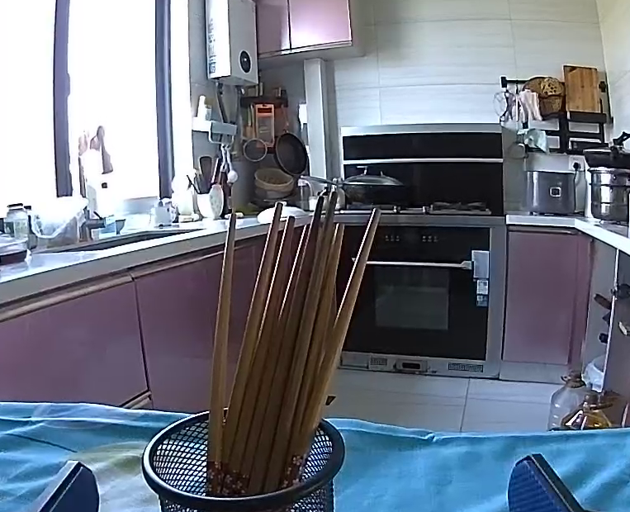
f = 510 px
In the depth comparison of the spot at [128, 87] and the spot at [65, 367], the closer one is the spot at [65, 367].
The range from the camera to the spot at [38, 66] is 1.66 metres.
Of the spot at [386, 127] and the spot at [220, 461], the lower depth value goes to the spot at [220, 461].
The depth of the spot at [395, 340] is 2.48 metres.
